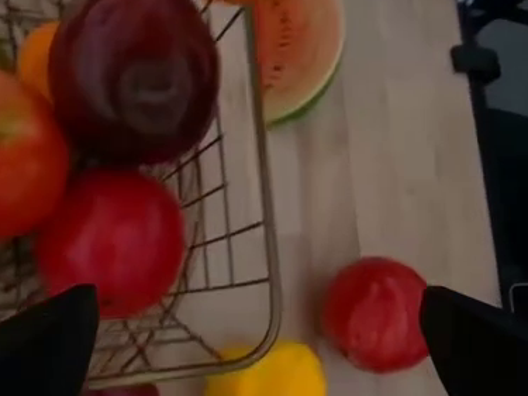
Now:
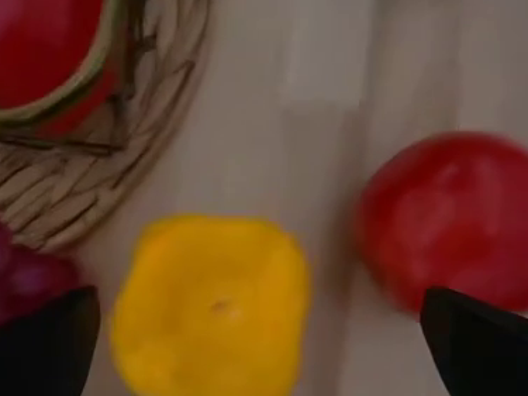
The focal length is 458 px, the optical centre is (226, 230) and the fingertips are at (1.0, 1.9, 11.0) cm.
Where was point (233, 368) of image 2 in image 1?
out of view
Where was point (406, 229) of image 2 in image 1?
[360, 326]
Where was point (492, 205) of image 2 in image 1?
[400, 306]
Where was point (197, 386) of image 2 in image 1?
out of view
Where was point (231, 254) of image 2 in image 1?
[284, 369]
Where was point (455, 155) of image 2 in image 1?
[375, 275]
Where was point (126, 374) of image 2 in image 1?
out of view
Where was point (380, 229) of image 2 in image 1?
[347, 327]
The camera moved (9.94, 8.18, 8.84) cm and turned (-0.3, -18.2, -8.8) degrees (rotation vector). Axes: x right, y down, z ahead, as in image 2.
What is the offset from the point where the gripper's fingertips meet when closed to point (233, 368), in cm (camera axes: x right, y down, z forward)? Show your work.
Same point in image 1: out of view, so can't triangulate
Estimated depth ≈ 15.0 cm
Right of the camera = (x − centre x) × depth ÷ focal length = (233 − 226) × 15.0 ÷ 458 = 0.2 cm
Down from the camera = (y − centre y) × depth ÷ focal length = (368 − 230) × 15.0 ÷ 458 = 4.5 cm
From the fingertips = (right, down, depth) − fingertips = (0.2, 4.5, 15.0) − (1.0, 1.9, 11.0) = (-0.8, 2.6, 4.0) cm
Between the fingers? no
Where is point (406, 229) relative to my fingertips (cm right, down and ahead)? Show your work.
Same point in image 1: (360, 326)
Lens distortion: small
Without the rotation = (360, 326) rotated by (0.3, 18.2, 8.8) degrees = (520, 373)
Disparity in y = 373 − 229 = 144 px
Pixels from centre = 373 − 230 = 143 px
Depth = (focal length × move down − pixels from centre × move ahead) ÷ disparity = (458 × 8.18 − 143 × 8.84) ÷ 144 = (3746.44 − 1264.12) ÷ 144 = 2482.32 ÷ 144 = 17.2 cm
Right of the camera = (x − centre x) × depth ÷ focal length = (406 − 226) × 17.2 ÷ 458 = 6.8 cm
Down from the camera = (y − centre y) × depth ÷ focal length = (229 − 230) × 17.2 ÷ 458 = 0.0 cm
From the fingertips = (right, down, depth) − fingertips = (6.8, 0.0, 17.2) − (1.0, 1.9, 11.0) = (5.8, -1.9, 6.2) cm
Between the fingers? no
